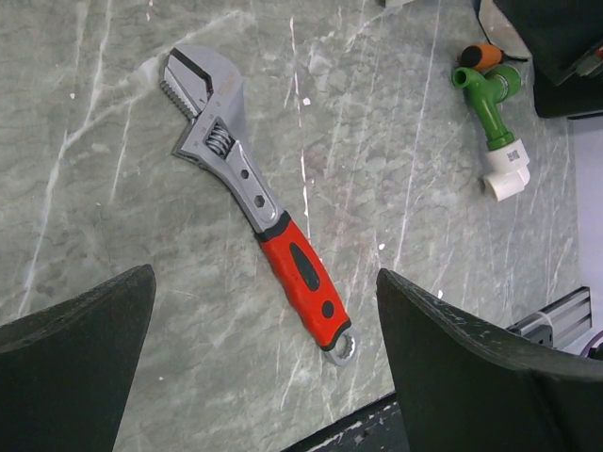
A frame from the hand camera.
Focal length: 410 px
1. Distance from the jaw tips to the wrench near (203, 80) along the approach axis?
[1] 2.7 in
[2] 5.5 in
2
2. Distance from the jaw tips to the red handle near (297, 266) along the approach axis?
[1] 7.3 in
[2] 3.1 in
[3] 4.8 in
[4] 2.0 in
2
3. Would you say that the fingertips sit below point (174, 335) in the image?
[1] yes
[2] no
2
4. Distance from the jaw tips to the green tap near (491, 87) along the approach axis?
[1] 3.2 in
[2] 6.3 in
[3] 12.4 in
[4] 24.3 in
3
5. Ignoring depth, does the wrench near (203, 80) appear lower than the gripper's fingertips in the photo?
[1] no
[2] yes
1
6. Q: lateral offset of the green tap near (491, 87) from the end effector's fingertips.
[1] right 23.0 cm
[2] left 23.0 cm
1
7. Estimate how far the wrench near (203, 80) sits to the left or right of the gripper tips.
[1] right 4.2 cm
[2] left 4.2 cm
2
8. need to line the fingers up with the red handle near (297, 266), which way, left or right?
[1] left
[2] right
2
